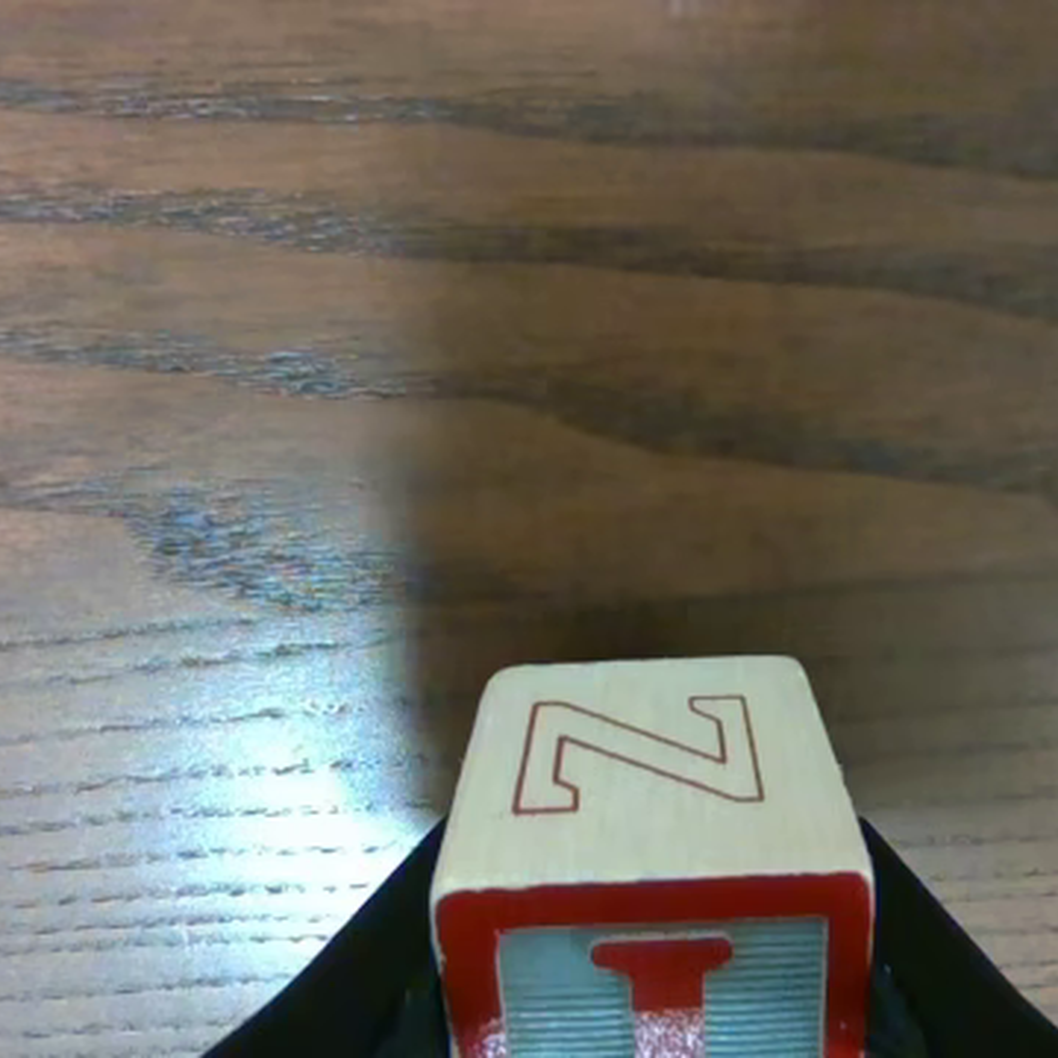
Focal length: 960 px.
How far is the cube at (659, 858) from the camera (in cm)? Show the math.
True span ~ 3.1 cm
Edge pixels: (439, 858), (868, 858)
Span in pixels = 868 - 439 = 429 px
Distance = focal length * true span / span in pixels = 960 * 3.1 / 429 = 6.9 cm
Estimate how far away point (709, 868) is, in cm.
6.6
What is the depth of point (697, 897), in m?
0.066
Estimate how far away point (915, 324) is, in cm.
9.3
